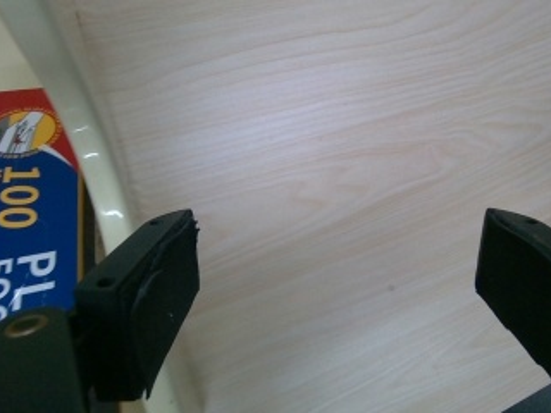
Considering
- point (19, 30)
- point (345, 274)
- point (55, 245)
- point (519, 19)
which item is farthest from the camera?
point (519, 19)

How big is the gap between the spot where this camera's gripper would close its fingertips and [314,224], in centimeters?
18.4

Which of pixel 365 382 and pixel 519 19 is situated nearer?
pixel 365 382

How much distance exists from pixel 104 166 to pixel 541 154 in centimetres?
38.0

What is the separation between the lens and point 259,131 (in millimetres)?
288

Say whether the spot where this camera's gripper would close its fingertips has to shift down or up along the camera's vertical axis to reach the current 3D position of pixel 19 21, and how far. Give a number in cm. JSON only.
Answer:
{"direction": "up", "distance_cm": 5.9}

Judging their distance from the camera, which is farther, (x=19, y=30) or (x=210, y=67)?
(x=210, y=67)

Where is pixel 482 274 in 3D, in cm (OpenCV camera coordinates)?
(5.5, 1.8, 9.5)

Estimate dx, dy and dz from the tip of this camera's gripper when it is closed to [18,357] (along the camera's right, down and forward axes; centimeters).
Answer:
(-5.5, 1.5, -5.5)

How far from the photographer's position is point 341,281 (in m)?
0.301

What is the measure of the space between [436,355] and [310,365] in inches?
4.56

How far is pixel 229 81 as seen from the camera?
28.3 cm

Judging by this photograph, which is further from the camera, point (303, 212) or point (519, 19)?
point (519, 19)

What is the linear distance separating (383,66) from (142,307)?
0.297 meters

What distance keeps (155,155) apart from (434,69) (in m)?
0.244

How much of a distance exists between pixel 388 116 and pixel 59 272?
25.9 centimetres

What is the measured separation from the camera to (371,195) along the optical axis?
1.004 ft

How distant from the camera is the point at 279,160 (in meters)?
0.291

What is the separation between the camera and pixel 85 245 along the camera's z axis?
0.170 metres

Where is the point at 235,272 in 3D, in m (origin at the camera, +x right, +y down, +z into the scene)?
(-0.030, 0.050, 0.284)

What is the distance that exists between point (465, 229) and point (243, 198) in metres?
0.201

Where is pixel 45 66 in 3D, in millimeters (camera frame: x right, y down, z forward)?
(-68, -42, 115)

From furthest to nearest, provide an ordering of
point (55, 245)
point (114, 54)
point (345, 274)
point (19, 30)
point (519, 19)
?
point (519, 19), point (345, 274), point (114, 54), point (55, 245), point (19, 30)

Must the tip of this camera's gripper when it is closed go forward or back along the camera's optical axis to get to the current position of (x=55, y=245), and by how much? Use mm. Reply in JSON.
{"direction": "forward", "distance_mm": 54}

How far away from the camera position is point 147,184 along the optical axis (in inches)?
10.66

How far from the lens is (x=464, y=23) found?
0.324 m

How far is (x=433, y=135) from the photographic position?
1.043 feet
